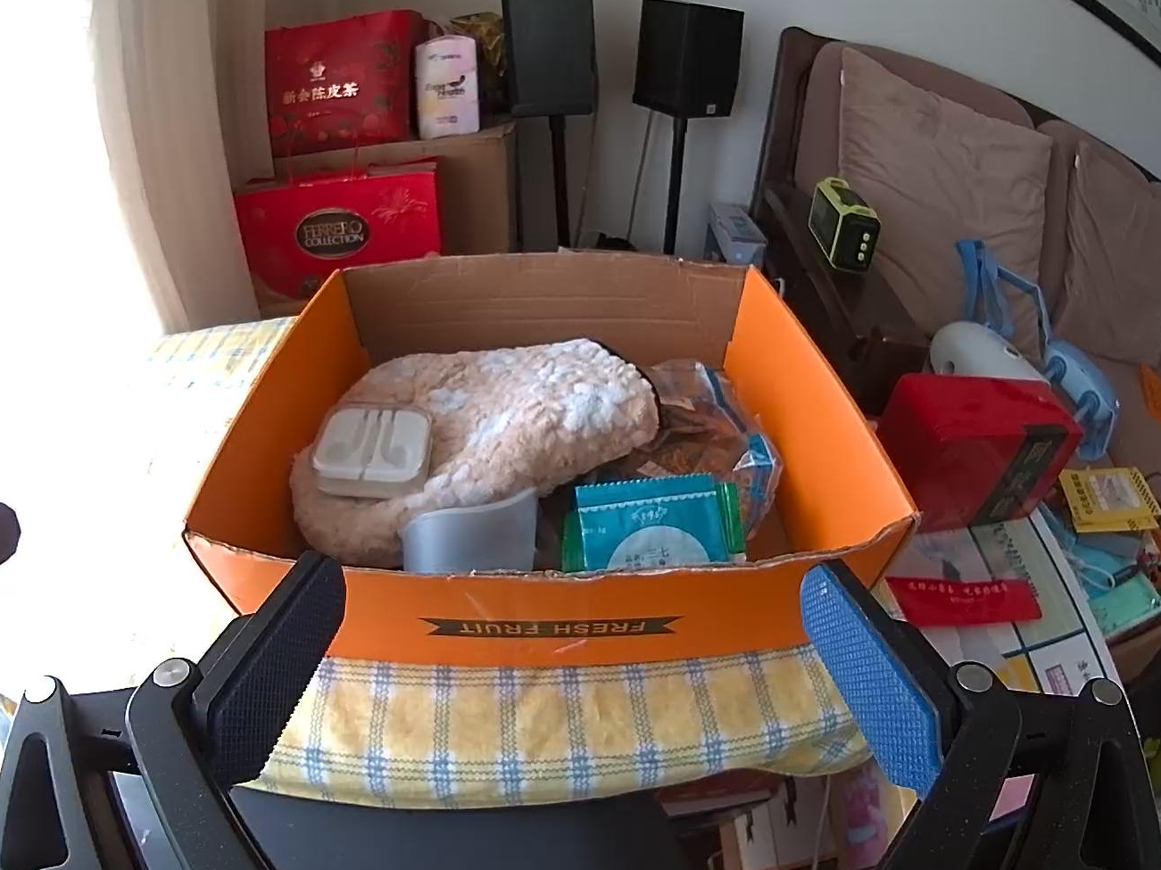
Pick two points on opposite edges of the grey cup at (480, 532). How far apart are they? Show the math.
Real size: about 6.0 cm
Edges: (401, 535), (536, 530)
Apparent size = sqrt((536 - 401)^2 + (535 - 530)^2) = 135 px
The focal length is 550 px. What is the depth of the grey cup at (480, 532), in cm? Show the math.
Depth = focal length * real size / apparent size = 550 * 6.0 / 135 = 24.4 cm
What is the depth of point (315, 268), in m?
0.744
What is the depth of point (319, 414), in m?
0.314
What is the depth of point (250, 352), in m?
0.436
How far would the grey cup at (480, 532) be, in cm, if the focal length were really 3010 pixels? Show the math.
Depth = focal length * real size / apparent size = 3010 * 6.0 / 135 = 133.8 cm
